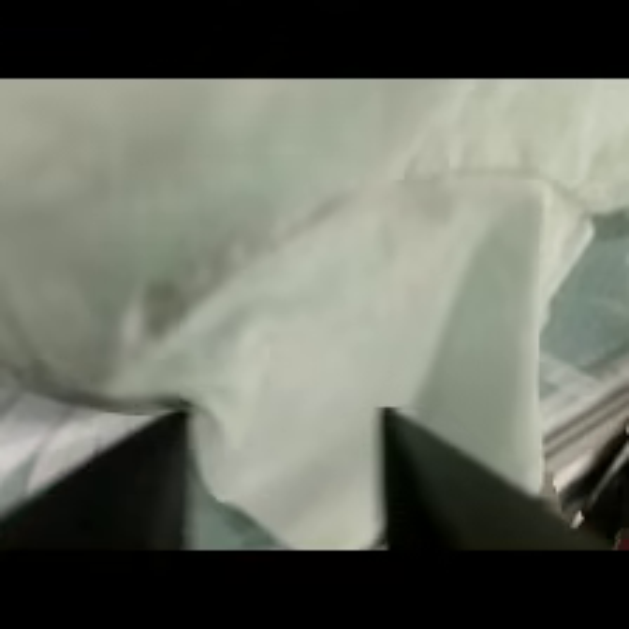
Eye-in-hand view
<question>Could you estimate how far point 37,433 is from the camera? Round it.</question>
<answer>~0.15 m.</answer>
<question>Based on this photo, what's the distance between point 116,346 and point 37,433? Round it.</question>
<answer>~0.03 m.</answer>
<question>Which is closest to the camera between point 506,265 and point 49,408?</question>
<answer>Point 49,408.</answer>
